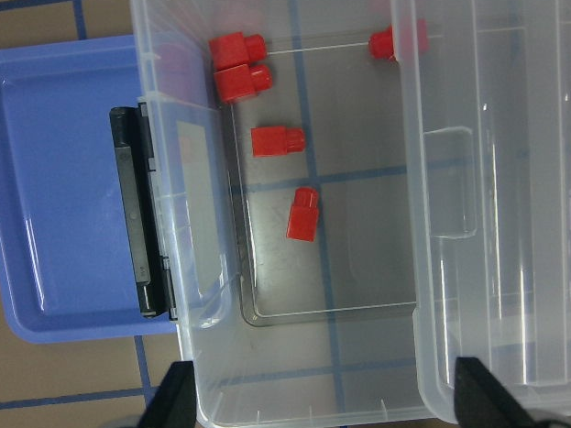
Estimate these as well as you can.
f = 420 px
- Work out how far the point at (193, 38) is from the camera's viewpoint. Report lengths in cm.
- Somewhere near 41.7 cm.
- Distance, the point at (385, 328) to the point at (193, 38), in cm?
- 38.5 cm or so.
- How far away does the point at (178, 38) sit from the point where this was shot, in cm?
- The camera is 37.3 cm from the point at (178, 38).
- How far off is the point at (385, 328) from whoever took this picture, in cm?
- The camera is 51.0 cm from the point at (385, 328).
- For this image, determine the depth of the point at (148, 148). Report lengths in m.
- 0.334 m, roughly.
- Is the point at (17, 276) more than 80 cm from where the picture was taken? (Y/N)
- N.
